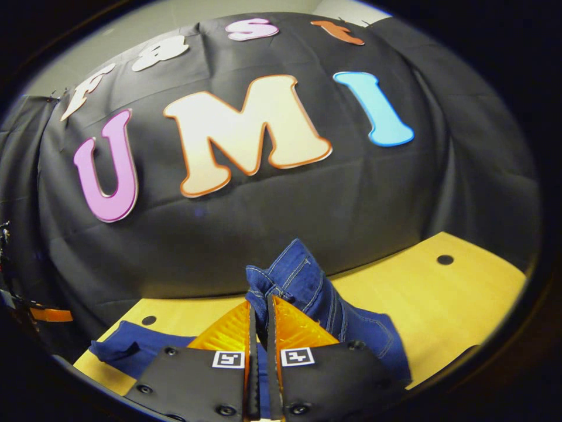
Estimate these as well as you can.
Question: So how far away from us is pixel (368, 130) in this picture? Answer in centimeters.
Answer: 39.9

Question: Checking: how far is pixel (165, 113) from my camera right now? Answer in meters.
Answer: 0.334

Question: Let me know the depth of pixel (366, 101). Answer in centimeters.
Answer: 39.1

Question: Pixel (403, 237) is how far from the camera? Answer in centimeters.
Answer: 48.7

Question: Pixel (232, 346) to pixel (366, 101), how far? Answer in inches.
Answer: 23.3

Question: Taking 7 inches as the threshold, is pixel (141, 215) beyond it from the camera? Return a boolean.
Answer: True

